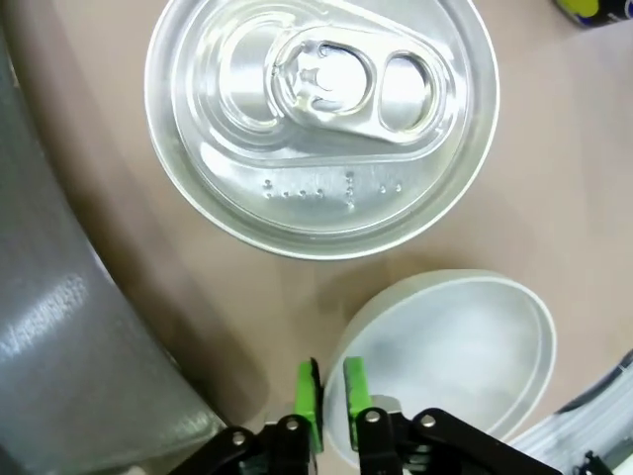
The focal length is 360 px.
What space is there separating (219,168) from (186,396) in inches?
5.13

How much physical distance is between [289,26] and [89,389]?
229 millimetres

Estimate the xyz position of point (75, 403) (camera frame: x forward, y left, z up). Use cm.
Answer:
(18.3, 15.9, -10.6)

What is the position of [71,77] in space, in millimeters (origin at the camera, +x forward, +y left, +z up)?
(136, 122, 83)

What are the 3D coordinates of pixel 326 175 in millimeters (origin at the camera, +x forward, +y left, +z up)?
(148, -5, 28)

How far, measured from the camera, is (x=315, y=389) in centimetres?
11.9

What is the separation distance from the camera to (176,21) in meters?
0.123

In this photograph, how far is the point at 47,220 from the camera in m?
0.151

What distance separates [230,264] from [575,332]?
22.4 cm

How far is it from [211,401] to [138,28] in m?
0.201

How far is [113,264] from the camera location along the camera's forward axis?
0.532 feet

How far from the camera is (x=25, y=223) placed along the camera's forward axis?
0.492 feet

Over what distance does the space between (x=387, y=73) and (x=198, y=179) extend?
90 millimetres

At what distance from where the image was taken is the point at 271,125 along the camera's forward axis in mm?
139

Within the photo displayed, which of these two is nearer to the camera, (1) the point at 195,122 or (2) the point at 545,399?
(1) the point at 195,122

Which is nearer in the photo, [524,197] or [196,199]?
[196,199]

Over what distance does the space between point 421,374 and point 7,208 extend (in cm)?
24.1

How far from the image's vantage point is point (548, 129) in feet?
0.517

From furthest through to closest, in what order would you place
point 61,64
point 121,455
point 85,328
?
point 121,455
point 85,328
point 61,64

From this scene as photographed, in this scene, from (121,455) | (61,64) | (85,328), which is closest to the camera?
(61,64)

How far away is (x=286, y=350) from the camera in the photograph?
180mm

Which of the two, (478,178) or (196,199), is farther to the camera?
(478,178)

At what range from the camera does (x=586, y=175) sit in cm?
16.6
